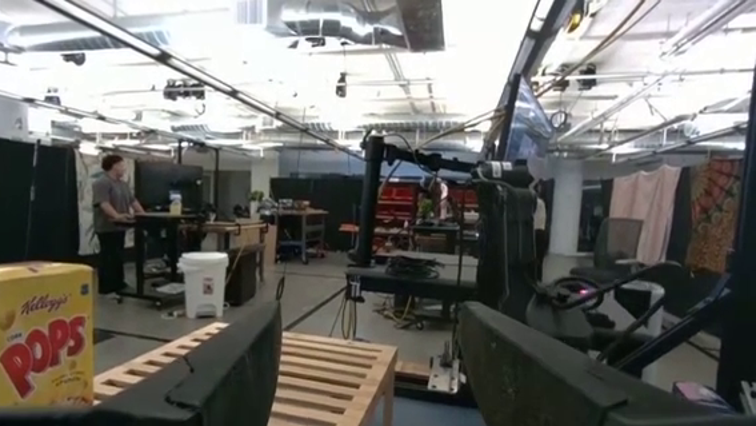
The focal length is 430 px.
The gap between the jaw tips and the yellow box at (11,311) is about 9 in.
